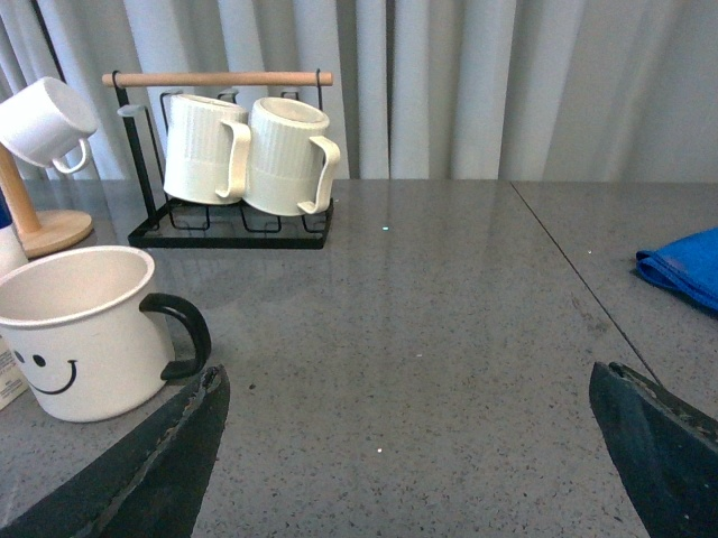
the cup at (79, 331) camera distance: 24.8cm.
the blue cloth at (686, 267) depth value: 40.6cm.
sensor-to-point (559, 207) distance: 60.3cm.
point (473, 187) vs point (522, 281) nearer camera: Point (522, 281).
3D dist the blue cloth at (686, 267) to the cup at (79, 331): 48.5cm.
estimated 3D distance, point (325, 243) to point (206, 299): 15.6cm.
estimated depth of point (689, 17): 62.0cm.
